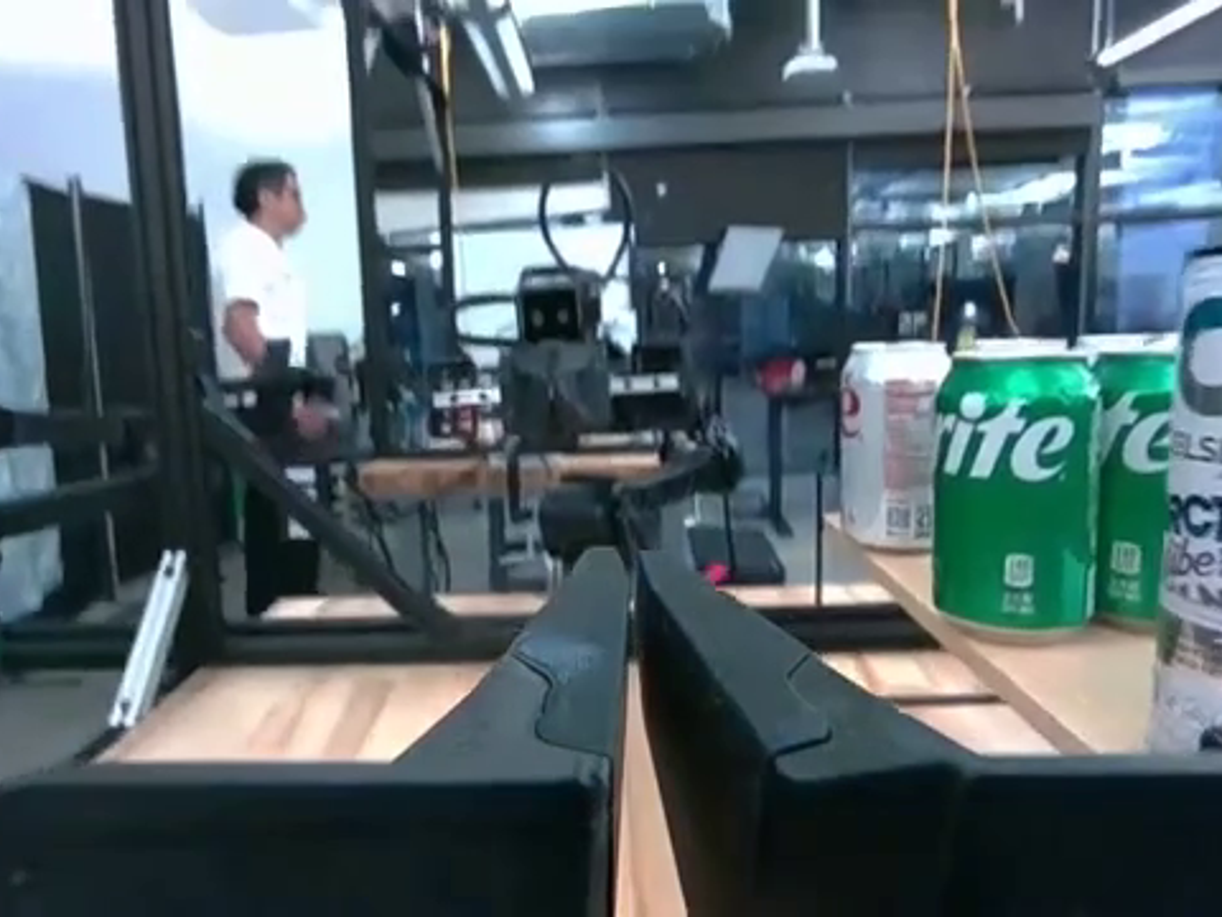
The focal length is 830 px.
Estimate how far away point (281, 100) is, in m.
3.497
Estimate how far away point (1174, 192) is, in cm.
412.1
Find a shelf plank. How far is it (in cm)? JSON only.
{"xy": [1073, 686], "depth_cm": 30.3}
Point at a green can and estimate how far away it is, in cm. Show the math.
Location: (1017, 403)
Edges: (1010, 638), (1019, 353)
Size in pixels = sqrt((1019 - 1010)^2 + (638 - 353)^2) = 285 px
Physical size: about 11.9 cm
Distance = focal length * physical size / size in pixels = 830 * 11.9 / 285 = 34.7 cm
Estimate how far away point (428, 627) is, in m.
0.734
